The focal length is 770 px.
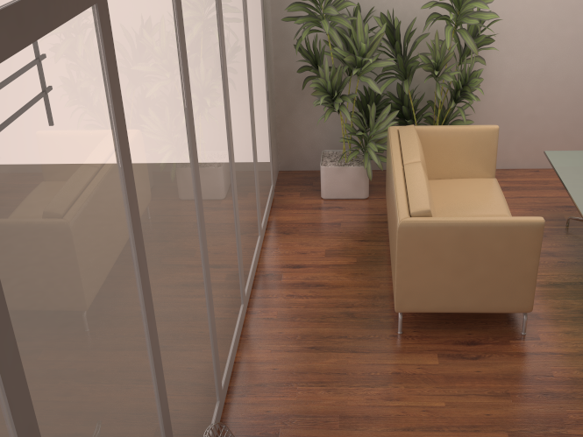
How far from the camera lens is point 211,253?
4.04 m

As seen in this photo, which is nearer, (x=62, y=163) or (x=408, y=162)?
(x=62, y=163)

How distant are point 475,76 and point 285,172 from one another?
80.7 inches

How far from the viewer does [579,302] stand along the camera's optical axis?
5.18 metres

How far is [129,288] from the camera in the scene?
8.46ft

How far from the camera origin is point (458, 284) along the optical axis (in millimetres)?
4729

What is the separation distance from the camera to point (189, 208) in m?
3.53

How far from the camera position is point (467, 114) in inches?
284

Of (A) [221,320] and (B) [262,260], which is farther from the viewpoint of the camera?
(B) [262,260]

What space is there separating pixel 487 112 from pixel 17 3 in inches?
234

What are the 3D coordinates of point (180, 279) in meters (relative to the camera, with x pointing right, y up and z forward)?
(-0.48, -0.26, 3.31)

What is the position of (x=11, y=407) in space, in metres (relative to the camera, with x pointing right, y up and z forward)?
(-0.61, -0.41, 1.67)

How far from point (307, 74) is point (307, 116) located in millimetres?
402

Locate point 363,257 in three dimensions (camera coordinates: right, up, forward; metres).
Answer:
(0.55, -0.30, 5.90)

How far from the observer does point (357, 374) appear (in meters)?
4.55

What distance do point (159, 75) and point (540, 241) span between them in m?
2.60

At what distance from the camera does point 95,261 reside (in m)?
2.26

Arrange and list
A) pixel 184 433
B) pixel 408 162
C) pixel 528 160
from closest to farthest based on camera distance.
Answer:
pixel 184 433, pixel 408 162, pixel 528 160

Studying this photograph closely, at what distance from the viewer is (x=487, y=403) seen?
14.0 feet

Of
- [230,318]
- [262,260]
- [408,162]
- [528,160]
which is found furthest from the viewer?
[528,160]

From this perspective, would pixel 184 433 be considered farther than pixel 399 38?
No

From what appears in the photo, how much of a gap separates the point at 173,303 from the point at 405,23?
14.8 ft

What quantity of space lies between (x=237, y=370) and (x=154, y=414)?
1.79 m
